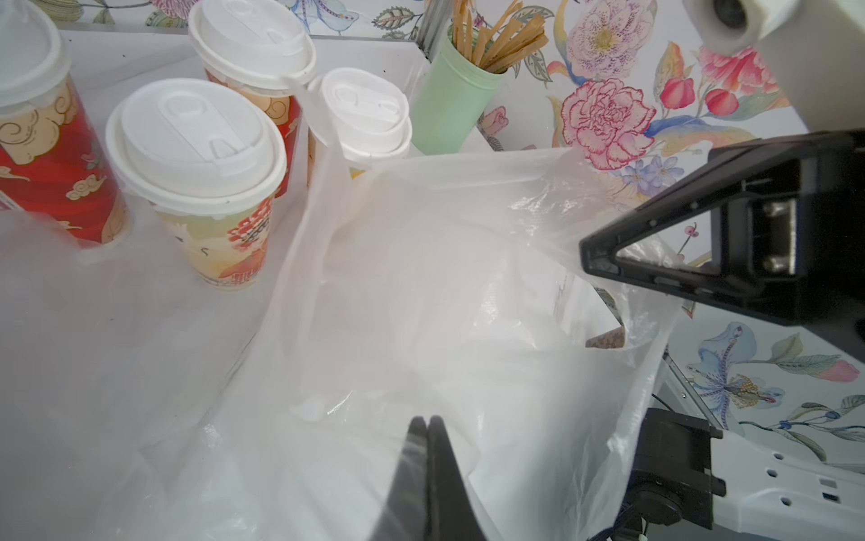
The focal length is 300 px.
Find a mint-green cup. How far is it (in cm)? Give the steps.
Location: (457, 91)
Opposite edges: (422, 88), (476, 121)
Size in pixels = sqrt((476 - 422)^2 + (121 - 88)^2) = 63 px
Physical size: about 9.4 cm
Distance = focal length * physical size / size in pixels = 300 * 9.4 / 63 = 44.8 cm
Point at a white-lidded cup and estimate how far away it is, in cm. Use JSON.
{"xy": [196, 151], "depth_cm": 17.1}
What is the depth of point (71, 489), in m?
0.214
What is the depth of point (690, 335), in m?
0.536
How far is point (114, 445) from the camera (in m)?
0.231
